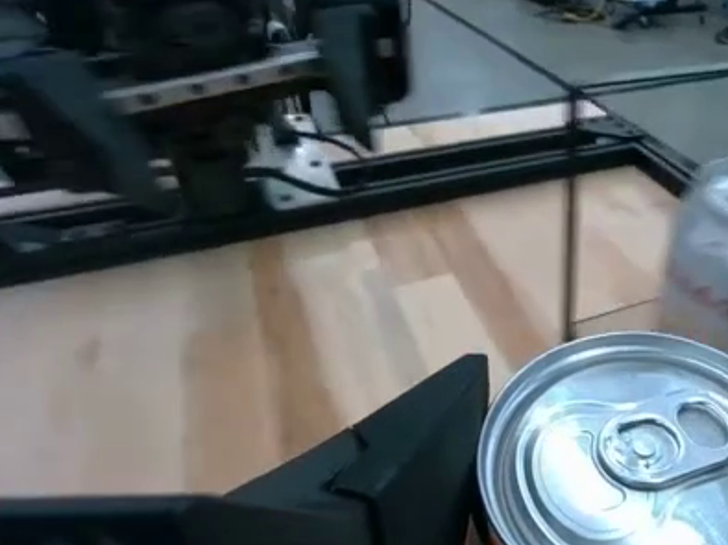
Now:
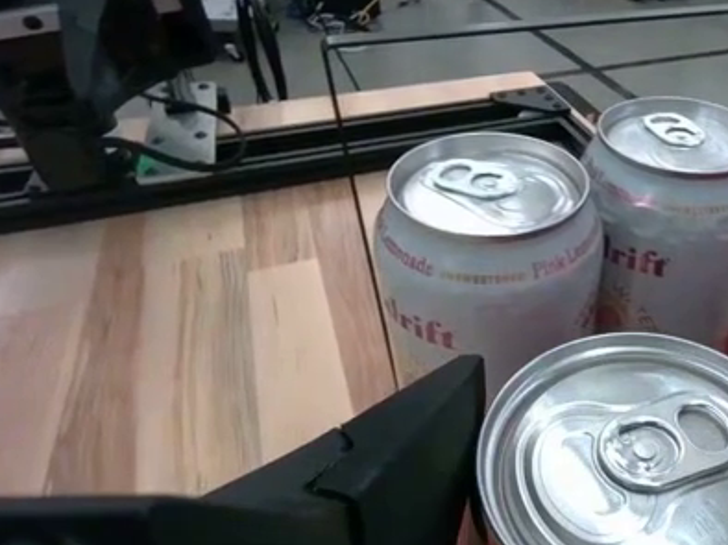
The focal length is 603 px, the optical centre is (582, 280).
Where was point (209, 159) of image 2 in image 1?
[334, 185]
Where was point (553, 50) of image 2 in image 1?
[543, 78]
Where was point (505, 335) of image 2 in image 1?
out of view
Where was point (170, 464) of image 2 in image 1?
hidden
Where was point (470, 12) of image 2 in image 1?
[462, 41]
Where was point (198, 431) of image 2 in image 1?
hidden
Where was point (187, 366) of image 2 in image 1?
[369, 372]
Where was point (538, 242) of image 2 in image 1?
out of view
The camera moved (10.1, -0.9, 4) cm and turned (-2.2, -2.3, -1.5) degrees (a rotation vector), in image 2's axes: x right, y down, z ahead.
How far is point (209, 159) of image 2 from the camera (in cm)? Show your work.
Match in image 1: (334, 185)
Lens distortion: small
Corrected for the turn = (334, 185) rotated by (2.2, 2.3, 1.5) degrees = (363, 157)
Parallax in x = 363 - 209 = 154 px
Pixels from centre = 363 - 582 = -219 px
Depth = (focal length · move right - pixels from centre · move ahead) / parallax = (603 · 10.1 - (-219) · 4) / 154 = (6090.3 - (-876)) / 154 = 6966.3 / 154 = 45.2 cm
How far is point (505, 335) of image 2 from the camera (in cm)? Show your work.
Match in image 1: out of view, so can't triangulate
Depth by eye ≈ 15.9 cm
